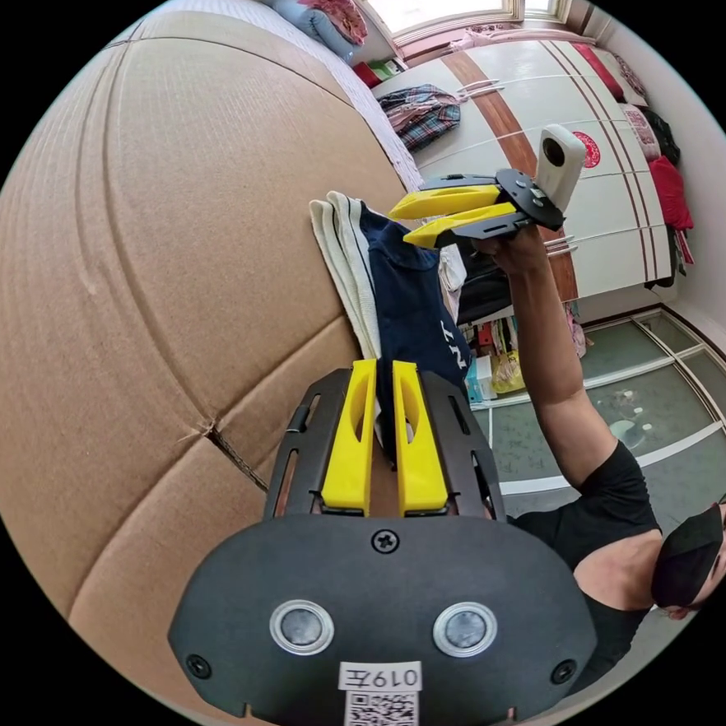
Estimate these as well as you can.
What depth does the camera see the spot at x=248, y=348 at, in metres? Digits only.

0.147

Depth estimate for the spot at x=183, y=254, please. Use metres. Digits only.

0.114

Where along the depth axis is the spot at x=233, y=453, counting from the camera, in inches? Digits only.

4.8

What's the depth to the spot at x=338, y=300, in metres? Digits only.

0.236

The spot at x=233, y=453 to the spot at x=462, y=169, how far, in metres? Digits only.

2.421

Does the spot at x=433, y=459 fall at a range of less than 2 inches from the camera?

No

